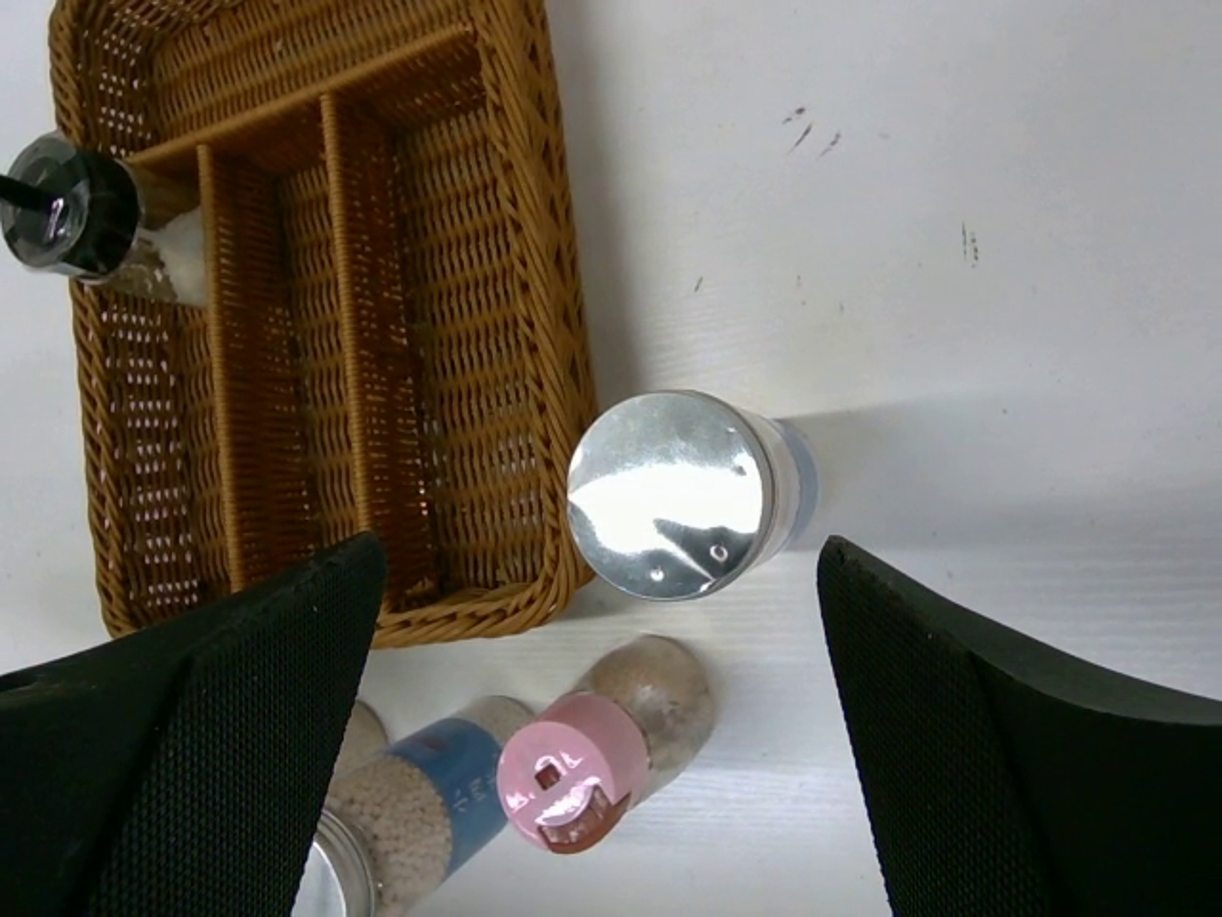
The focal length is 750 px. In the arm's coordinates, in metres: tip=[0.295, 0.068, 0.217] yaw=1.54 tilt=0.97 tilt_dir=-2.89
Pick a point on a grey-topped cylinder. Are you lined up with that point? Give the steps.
Grey-topped cylinder: pixel (673, 493)
Spot straight below the gripper: (682, 533)
Error right in the image ≈ -0.003 m
Error up in the image ≈ 0.011 m
Image right, in the arm's axes = (cos(yaw), sin(yaw)) = (cos(1.54), sin(1.54)) = (0.031, 1.000)
Image up, in the arm's axes = (-sin(yaw), cos(yaw)) = (-1.000, 0.031)
Move = error right × image right + error up × image up = -0.003 × (0.031, 1.000) + 0.011 × (-1.000, 0.031) = (-0.011, -0.003) m
Goal = tip + move = (0.295, 0.068) + (-0.011, -0.003) = (0.284, 0.065) m
Length of the move = √((-0.011)² + (-0.003)²) = 0.011 m
Lined up (within 0.02 m)? 0.011 < 0.02, so yes
